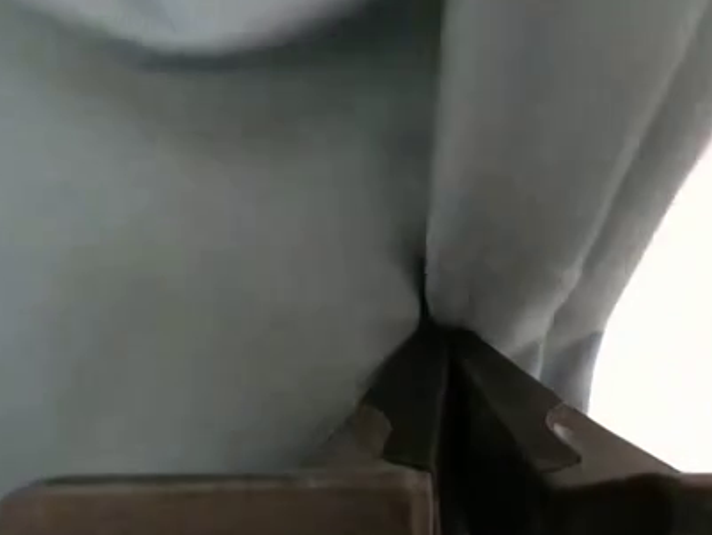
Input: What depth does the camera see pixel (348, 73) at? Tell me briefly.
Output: Around 11.3 centimeters.
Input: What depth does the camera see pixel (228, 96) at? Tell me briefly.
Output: Around 11.2 centimeters.
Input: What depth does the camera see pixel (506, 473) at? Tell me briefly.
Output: Around 6.6 centimeters.
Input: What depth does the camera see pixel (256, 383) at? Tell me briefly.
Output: Around 11.1 centimeters.
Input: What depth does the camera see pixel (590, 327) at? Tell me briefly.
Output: Around 13.5 centimeters.
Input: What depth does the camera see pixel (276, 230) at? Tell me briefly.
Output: Around 11.5 centimeters.
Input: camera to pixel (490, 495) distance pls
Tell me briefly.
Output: Looks like 7.3 centimeters.
